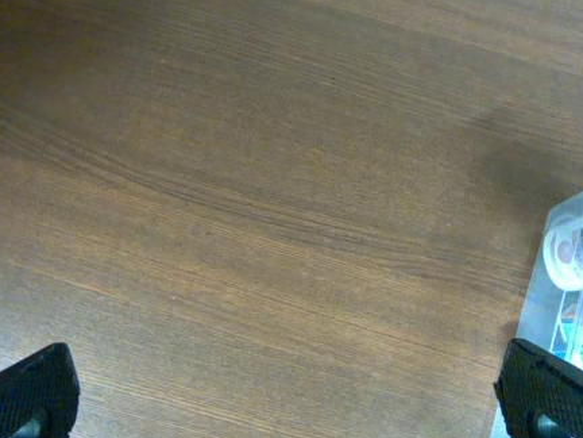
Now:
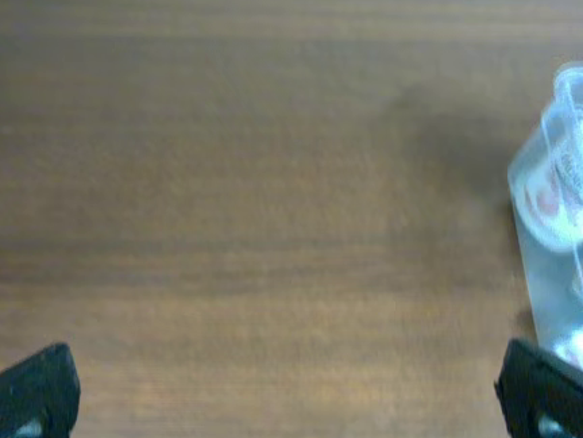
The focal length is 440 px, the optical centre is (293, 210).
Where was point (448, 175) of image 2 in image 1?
[499, 197]
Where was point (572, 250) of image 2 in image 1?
[568, 293]
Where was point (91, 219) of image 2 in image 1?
[214, 155]
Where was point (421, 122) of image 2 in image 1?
[496, 143]
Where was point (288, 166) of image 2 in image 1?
[372, 153]
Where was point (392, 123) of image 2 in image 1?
[470, 138]
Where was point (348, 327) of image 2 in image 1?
[379, 292]
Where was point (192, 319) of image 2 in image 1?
[271, 253]
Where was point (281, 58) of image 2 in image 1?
[395, 48]
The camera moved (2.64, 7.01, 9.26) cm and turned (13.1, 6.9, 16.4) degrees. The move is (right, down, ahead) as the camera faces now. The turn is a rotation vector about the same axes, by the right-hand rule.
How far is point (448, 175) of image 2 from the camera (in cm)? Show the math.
Match in image 1: (499, 197)
Lens distortion: small
Without the rotation = (499, 197) rotated by (-13.1, -6.9, -16.4) degrees = (441, 247)
Shift in y = 247 - 175 = 72 px
Pixels from centre = 247 - 210 = 37 px
Depth = (focal length * move down - pixels from centre * move ahead) / shift = (440 * 7.01 - 37 * 9.26) / 72 = (3084.4 - 342.62) / 72 = 2741.78 / 72 = 38.1 cm
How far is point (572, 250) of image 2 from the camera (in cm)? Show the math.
Match in image 1: (568, 293)
Lens distortion: small
Without the rotation = (568, 293) rotated by (-13.1, -6.9, -16.4) degrees = (536, 318)
Shift in y = 318 - 250 = 68 px
Pixels from centre = 318 - 210 = 108 px
Depth = (focal length * move down - pixels from centre * move ahead) / shift = (440 * 7.01 - 108 * 9.26) / 68 = (3084.4 - 1000.08) / 68 = 2084.32 / 68 = 30.7 cm
